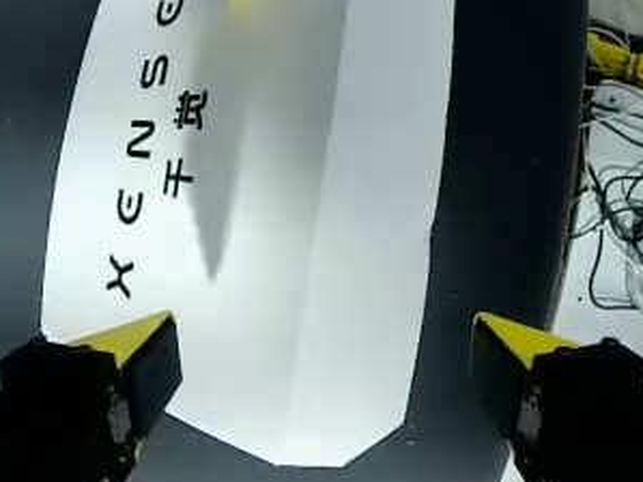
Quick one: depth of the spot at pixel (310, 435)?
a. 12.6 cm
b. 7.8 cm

a

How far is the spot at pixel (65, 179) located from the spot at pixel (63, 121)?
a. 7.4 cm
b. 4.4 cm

a

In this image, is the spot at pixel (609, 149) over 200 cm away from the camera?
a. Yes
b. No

b

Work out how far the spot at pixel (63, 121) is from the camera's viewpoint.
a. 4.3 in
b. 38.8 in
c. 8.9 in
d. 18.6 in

c

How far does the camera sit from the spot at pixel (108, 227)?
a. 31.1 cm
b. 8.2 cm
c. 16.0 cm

c

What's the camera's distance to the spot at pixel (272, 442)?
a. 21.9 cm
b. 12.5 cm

b

